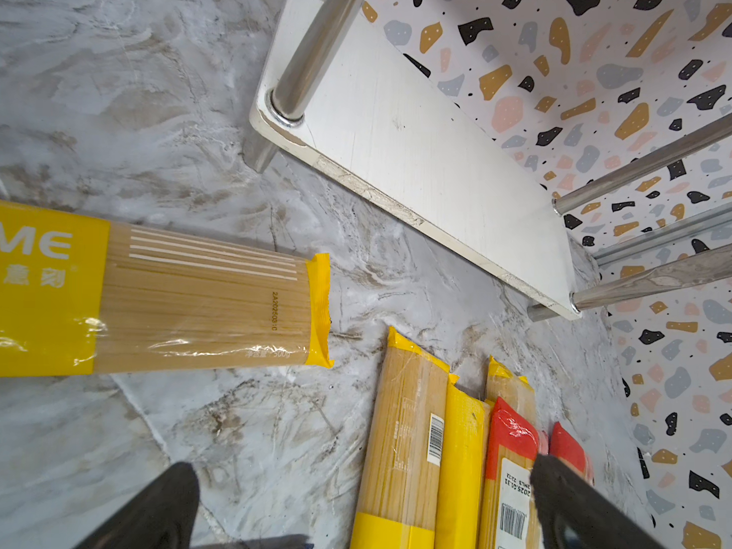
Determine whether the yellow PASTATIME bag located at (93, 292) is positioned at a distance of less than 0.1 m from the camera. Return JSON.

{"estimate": false}

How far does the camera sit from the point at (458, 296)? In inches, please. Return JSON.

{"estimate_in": 17.0}

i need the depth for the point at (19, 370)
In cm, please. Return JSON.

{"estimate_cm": 16.6}

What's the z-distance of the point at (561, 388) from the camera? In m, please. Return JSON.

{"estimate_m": 0.525}

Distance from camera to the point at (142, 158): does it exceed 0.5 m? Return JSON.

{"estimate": false}

